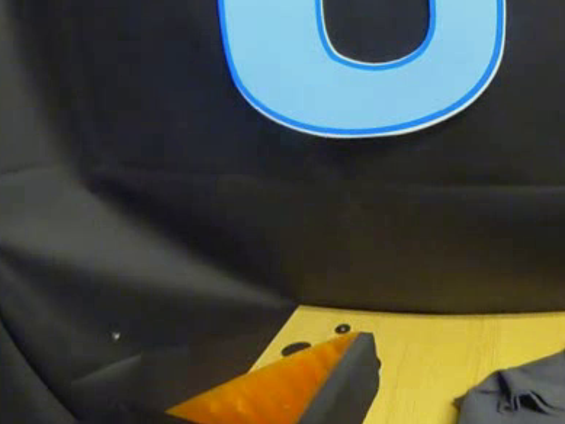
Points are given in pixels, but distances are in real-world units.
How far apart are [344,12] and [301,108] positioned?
120 millimetres

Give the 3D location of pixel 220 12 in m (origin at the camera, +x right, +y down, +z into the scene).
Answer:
(-0.084, -0.232, 0.466)

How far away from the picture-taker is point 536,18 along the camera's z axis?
13.45 inches

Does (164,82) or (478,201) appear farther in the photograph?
(164,82)

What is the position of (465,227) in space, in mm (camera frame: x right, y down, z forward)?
(207, 23, 504)

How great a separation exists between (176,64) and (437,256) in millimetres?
408

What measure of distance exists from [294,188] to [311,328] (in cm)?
24.9

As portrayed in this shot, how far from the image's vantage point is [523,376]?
1.486 feet

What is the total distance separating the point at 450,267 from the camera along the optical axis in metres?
0.55

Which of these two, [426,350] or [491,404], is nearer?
[491,404]

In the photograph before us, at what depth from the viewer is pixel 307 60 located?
44.8 centimetres

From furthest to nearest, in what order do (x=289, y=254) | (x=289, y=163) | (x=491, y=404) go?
(x=289, y=254), (x=289, y=163), (x=491, y=404)

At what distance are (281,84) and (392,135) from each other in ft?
0.43

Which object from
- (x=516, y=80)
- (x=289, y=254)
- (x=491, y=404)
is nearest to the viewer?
(x=516, y=80)

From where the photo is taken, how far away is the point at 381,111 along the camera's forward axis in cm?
44.6

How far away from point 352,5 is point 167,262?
489 mm

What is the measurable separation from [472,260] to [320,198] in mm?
204

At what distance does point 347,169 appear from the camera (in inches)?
20.16

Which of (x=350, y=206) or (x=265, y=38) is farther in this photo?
(x=350, y=206)

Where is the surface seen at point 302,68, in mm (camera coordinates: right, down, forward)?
(15, -161, 455)

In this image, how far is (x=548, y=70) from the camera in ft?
1.19

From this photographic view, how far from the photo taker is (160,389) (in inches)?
28.11

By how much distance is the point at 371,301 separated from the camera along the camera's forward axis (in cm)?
64.3
